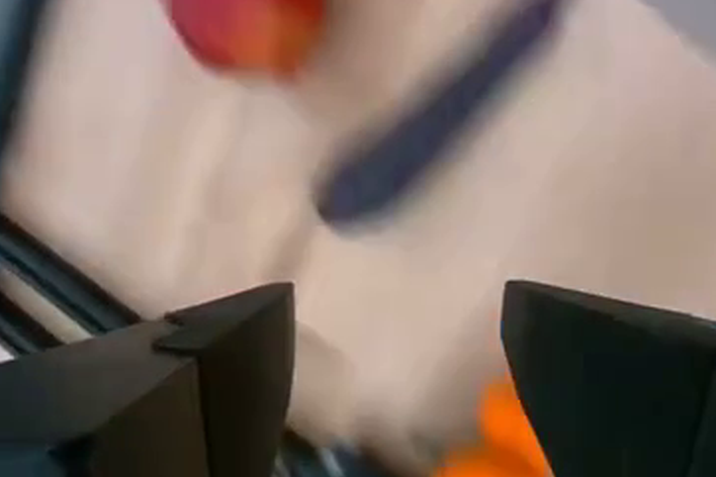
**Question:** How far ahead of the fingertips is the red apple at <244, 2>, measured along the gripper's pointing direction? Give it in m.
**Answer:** 0.243m.

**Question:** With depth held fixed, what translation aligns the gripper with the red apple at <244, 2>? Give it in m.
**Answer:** 0.058m to the left / 0.043m up.

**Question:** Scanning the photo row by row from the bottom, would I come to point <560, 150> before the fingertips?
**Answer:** No.

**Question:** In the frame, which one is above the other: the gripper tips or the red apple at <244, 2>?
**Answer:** The red apple at <244, 2>.

